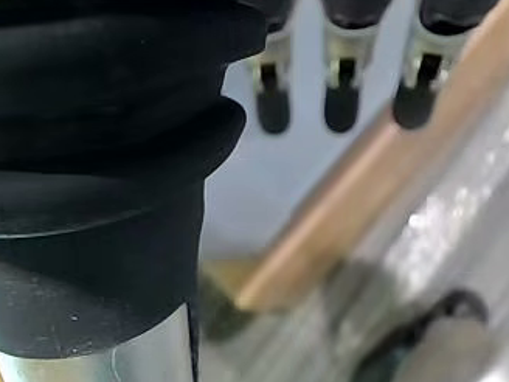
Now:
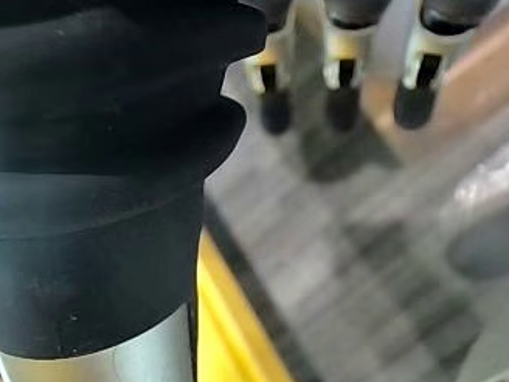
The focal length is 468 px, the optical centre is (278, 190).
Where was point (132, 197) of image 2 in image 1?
on the gripper
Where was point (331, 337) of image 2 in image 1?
out of view
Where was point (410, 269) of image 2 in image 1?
out of view
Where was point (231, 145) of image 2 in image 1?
on the gripper
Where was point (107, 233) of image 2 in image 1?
on the gripper
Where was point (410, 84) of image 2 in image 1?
on the gripper
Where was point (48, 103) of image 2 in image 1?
on the gripper
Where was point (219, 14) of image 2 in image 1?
on the gripper
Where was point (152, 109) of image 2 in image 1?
on the gripper
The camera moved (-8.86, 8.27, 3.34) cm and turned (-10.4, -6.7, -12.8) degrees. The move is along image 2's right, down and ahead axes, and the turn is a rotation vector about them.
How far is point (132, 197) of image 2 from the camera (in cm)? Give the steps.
Match in image 1: it moves with the camera, so can't triangulate
Depth by eye: about 6.2 cm
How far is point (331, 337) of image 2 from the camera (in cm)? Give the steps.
Match in image 1: out of view, so can't triangulate
Depth by eye: about 60.1 cm
